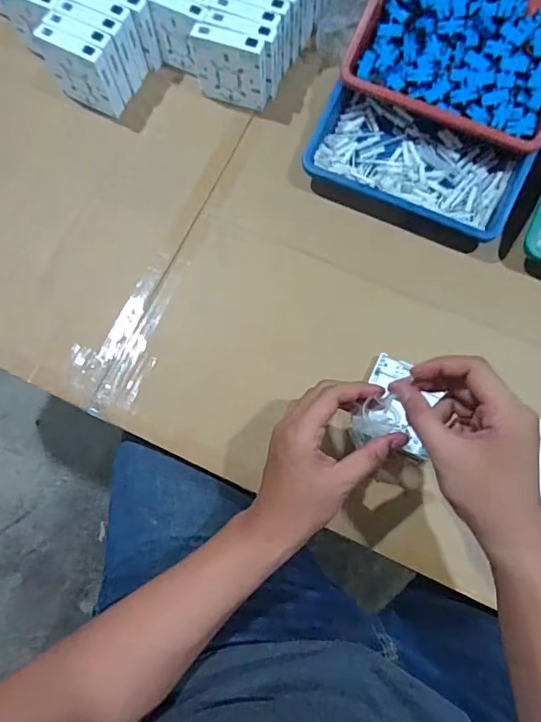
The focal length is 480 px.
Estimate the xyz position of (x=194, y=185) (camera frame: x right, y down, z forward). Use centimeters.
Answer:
(-9.4, -21.6, 59.4)

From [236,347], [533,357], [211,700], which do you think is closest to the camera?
[211,700]

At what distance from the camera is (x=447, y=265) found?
0.576 meters

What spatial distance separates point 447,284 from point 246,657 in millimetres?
446

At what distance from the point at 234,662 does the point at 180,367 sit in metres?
0.317

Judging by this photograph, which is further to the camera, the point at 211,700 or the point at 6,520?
the point at 6,520

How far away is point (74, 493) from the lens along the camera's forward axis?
47.65 inches

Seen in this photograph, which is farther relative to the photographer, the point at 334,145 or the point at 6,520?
the point at 6,520

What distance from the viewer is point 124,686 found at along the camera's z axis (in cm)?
33.1

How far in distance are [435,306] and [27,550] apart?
1103 millimetres

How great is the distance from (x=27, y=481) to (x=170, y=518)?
92.1 centimetres

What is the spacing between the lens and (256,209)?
58.8cm

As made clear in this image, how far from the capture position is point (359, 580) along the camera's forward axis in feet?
3.613

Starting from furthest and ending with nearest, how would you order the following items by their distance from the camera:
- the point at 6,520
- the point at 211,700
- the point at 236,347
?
the point at 6,520 → the point at 236,347 → the point at 211,700

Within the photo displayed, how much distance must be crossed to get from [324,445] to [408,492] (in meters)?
0.095

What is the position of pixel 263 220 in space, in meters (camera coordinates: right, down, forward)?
(-0.009, -0.171, 0.589)

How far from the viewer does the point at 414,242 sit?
0.584 m

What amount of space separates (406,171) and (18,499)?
116.0 cm

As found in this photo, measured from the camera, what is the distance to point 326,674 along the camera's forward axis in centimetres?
33.5

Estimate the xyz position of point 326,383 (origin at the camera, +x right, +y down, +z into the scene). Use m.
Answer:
(0.049, 0.019, 0.416)

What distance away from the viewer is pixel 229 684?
0.338 m

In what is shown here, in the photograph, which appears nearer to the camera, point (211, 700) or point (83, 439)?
point (211, 700)

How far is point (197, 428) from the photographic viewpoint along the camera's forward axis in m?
0.583
